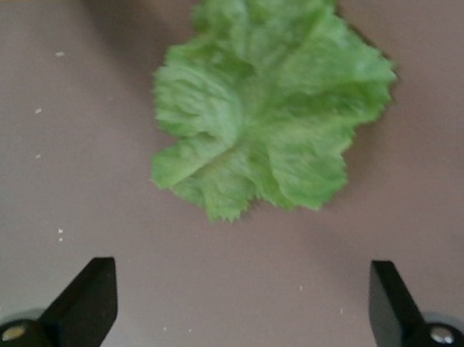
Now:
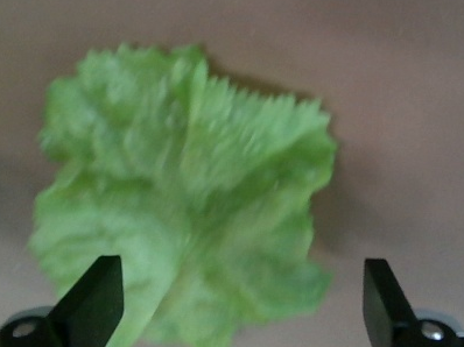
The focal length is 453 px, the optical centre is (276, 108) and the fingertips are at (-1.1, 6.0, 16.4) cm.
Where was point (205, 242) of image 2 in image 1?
[266, 129]
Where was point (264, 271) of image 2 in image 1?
[303, 158]
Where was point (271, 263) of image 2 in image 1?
[311, 154]
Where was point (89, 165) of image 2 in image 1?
[218, 41]
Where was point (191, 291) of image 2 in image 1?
[233, 164]
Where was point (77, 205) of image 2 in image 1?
[193, 64]
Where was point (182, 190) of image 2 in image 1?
[272, 84]
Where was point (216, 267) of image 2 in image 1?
[260, 153]
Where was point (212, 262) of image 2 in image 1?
[260, 148]
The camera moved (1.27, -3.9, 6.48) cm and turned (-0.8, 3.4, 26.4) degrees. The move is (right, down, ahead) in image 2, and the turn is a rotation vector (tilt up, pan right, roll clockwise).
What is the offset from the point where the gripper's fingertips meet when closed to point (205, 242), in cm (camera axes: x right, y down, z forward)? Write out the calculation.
Same point in image 1: (266, 129)
Lens distortion: small
Corrected for the turn = (266, 129) rotated by (0.8, -3.4, -26.4) degrees = (249, 131)
Parallax in y = 131 - 242 = -111 px
Pixels from centre = 131 - 108 = 23 px
Depth = (focal length * move down - pixels from centre * move ahead) / parallax = (453 * (-3.9) - 23 * 6.48) / (-111) = (-1766.7 - 149.04) / (-111) = -1915.74 / (-111) = 17.3 cm
Right of the camera = (x - centre x) * depth / focal length = (205 - 276) * 17.3 / 453 = -2.7 cm
Down from the camera = (y - centre y) * depth / focal length = (242 - 108) * 17.3 / 453 = 5.1 cm
Offset = (right, down, depth) - fingertips = (-2.7, 5.1, 17.3) - (-1.1, 6.0, 16.4) = (-1.6, -0.9, 0.9) cm
Is that point where the fingertips would close? maybe
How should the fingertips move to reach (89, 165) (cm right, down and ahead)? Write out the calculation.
Same point in image 1: (218, 41)
Lens distortion: small
Corrected for the turn = (218, 41) rotated by (0.8, -3.4, -26.4) degrees = (166, 73)
Parallax in y = 73 - 165 = -92 px
Pixels from centre = 73 - 108 = -35 px
Depth = (focal length * move down - pixels from centre * move ahead) / parallax = (453 * (-3.9) - (-35) * 6.48) / (-92) = (-1766.7 - (-226.8)) / (-92) = -1539.9 / (-92) = 16.7 cm
Right of the camera = (x - centre x) * depth / focal length = (89 - 276) * 16.7 / 453 = -6.9 cm
Down from the camera = (y - centre y) * depth / focal length = (165 - 108) * 16.7 / 453 = 2.1 cm
Offset = (right, down, depth) - fingertips = (-6.9, 2.1, 16.7) - (-1.1, 6.0, 16.4) = (-5.8, -3.9, 0.3) cm
Is that point where the fingertips would close? no
